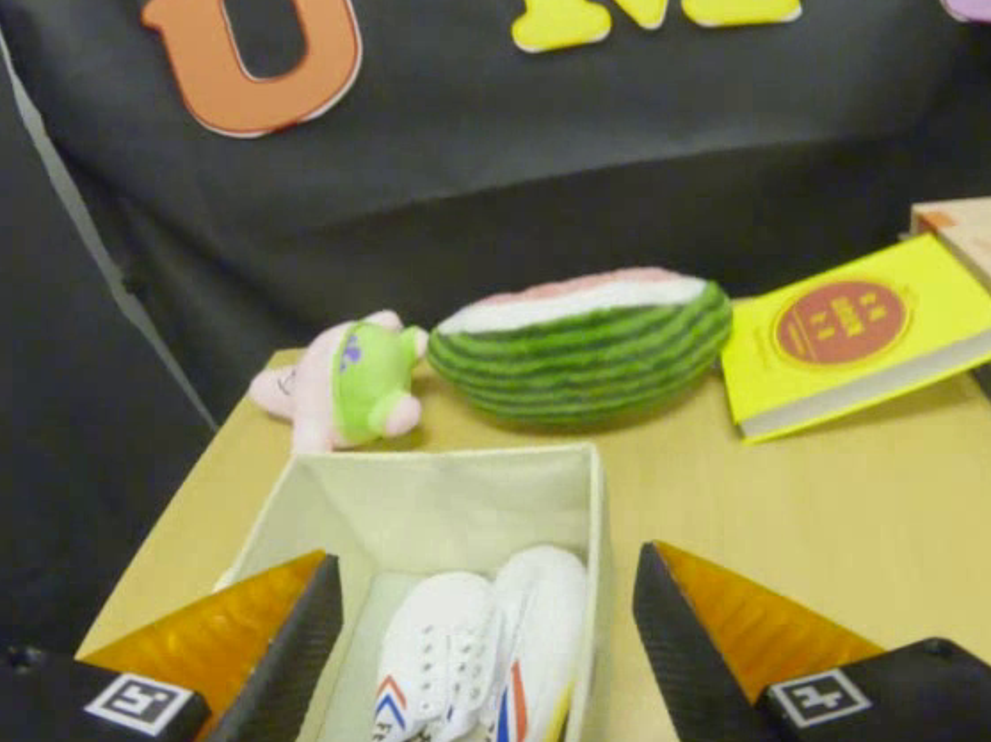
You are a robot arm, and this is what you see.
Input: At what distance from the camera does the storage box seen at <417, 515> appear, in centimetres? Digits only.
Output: 35.0
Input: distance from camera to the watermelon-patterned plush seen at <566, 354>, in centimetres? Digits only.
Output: 49.0
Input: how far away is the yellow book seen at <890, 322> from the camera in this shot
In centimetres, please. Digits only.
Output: 43.4
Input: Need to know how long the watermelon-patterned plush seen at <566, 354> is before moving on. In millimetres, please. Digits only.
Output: 283
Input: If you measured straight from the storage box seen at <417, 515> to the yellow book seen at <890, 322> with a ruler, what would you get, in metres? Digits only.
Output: 0.452
